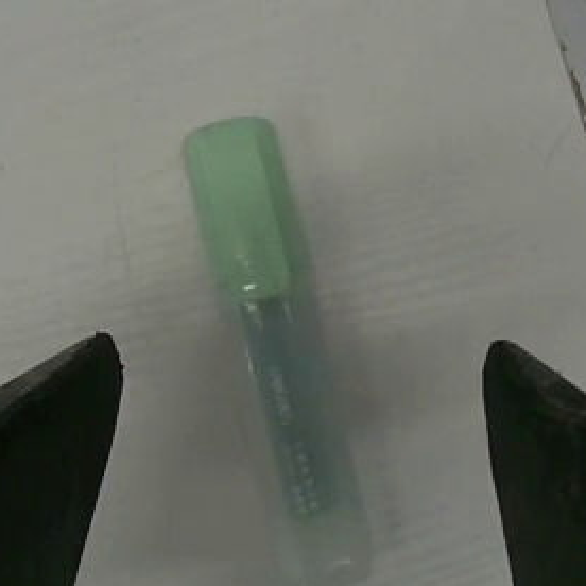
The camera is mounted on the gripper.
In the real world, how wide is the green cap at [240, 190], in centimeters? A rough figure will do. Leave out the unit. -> 2
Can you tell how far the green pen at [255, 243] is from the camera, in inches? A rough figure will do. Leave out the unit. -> 8
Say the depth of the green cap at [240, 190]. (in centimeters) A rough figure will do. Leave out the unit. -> 20
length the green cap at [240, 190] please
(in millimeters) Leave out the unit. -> 45
